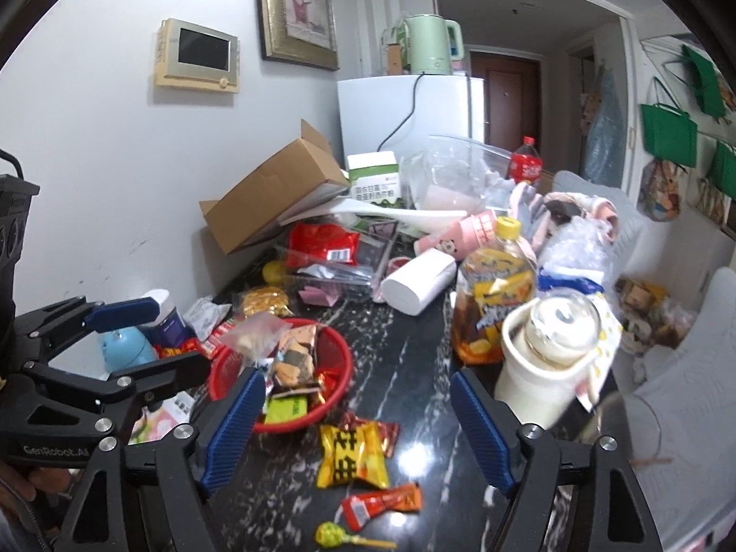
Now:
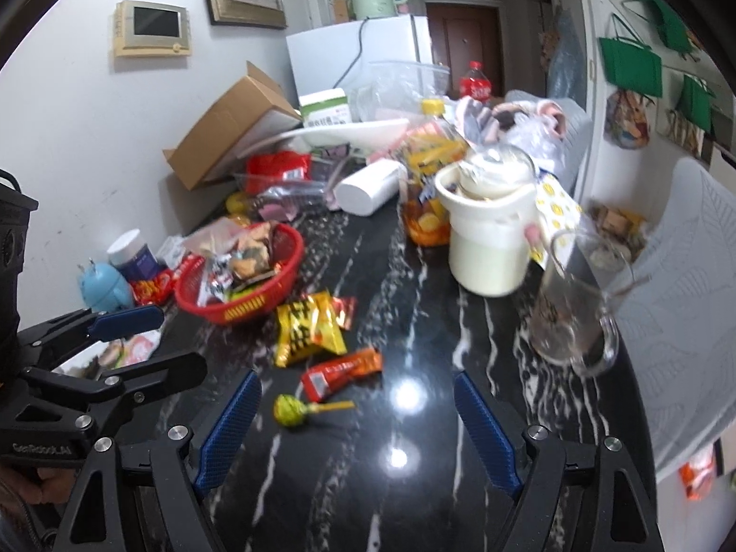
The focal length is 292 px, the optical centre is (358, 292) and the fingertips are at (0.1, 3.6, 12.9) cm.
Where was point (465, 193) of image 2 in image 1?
[530, 346]
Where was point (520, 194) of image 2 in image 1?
[584, 361]
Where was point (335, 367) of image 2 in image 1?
[376, 499]
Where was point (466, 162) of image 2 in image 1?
[538, 316]
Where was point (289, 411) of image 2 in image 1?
[332, 539]
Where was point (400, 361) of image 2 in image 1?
[437, 495]
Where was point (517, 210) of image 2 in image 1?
[578, 376]
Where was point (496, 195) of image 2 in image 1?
[562, 360]
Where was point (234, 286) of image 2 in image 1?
[274, 392]
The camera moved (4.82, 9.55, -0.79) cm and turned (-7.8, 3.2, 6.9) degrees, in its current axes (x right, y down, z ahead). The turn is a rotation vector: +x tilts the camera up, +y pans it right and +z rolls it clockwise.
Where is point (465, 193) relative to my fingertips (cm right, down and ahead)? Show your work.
Match in image 1: (530, 346)
Lens distortion: too large to triangulate
Depth ~ 25.7 cm
Right of the camera ~ 10.4 cm
Down from the camera ~ -9.6 cm
From the fingertips = (right, down, depth) - fingertips = (10.4, -9.6, 25.7) - (0.1, 3.6, 12.9) = (10.3, -13.2, 12.8) cm
Is that point where the fingertips would close? no
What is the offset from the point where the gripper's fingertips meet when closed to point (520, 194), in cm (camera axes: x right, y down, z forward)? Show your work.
Match in image 1: (584, 361)
Lens distortion: too large to triangulate
Depth ~ 21.6 cm
Right of the camera ~ 14.2 cm
Down from the camera ~ -8.6 cm
From the fingertips = (right, down, depth) - fingertips = (14.2, -8.6, 21.6) - (0.1, 3.6, 12.9) = (14.1, -12.2, 8.7) cm
Is that point where the fingertips would close? no
